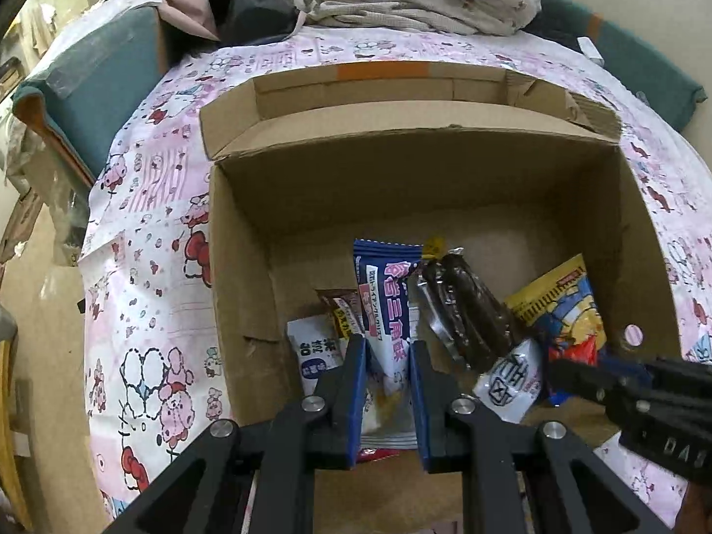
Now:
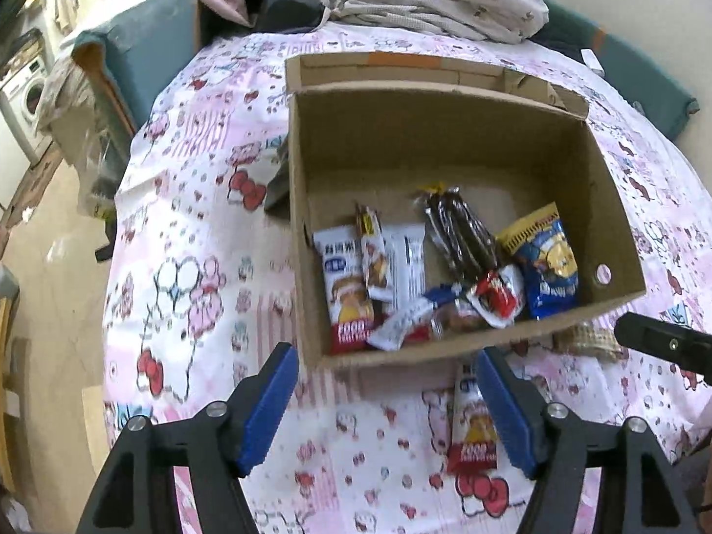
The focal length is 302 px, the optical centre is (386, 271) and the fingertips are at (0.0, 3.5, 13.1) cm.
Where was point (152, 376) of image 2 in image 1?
[138, 477]
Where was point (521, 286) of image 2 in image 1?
[538, 364]
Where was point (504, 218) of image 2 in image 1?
[519, 274]
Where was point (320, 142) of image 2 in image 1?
[269, 207]
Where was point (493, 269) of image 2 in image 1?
[506, 350]
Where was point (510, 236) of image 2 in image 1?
[526, 304]
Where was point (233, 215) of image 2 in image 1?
[193, 292]
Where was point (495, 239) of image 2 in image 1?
[507, 309]
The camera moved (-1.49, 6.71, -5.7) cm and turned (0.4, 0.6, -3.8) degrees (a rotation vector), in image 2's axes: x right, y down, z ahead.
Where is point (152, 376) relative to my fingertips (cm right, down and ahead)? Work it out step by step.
Same point in image 1: (138, 477)
Lens distortion: too large to triangulate
Estimated depth ~ 19.1 cm
Right of the camera ~ -20.3 cm
Down from the camera ~ 9.1 cm
Offset = (right, down, depth) - fingertips = (-20.3, 9.1, 19.1) - (0.0, 3.5, 13.1) = (-20.3, 5.6, 6.0) cm
Between the fingers? no
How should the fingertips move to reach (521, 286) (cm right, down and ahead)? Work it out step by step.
Same point in image 1: (538, 364)
Lens distortion: too large to triangulate
Estimated depth ~ 26.7 cm
Right of the camera ~ 12.8 cm
Down from the camera ~ 1.4 cm
Offset = (right, down, depth) - fingertips = (12.8, 1.4, 26.7) - (0.0, 3.5, 13.1) = (12.8, -2.1, 13.6) cm
Between the fingers? no
